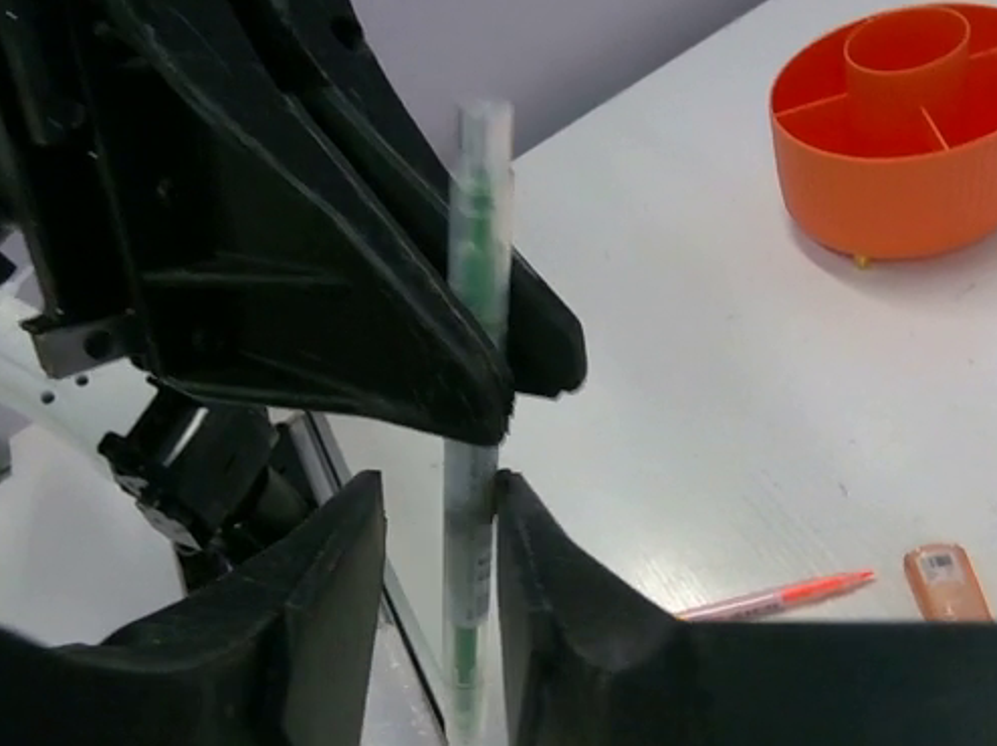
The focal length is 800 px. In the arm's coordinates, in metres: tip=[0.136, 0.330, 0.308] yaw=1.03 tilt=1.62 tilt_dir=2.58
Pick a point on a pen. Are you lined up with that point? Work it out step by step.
Pen: pixel (469, 521)
Spot straight below the gripper: (436, 491)
Gap right in the picture ≈ 0.005 m
Gap up in the picture ≈ -0.006 m
Picture right, in the arm's axes = (cos(yaw), sin(yaw)) = (cos(1.03), sin(1.03)) = (0.515, 0.857)
Picture up, in the arm's axes = (-sin(yaw), cos(yaw)) = (-0.857, 0.515)
Move = gap right * picture right + gap up * picture up = 0.005 * (0.515, 0.857) + (-0.006) * (-0.857, 0.515) = (0.008, 0.001) m
Target = tip + move = (0.136, 0.330) + (0.008, 0.001) = (0.144, 0.331) m
Length of the move = sqrt(0.008^2 + 0.001^2) = 0.008 m
Lined up (within 0.02 m)? 0.008 < 0.02, so yes
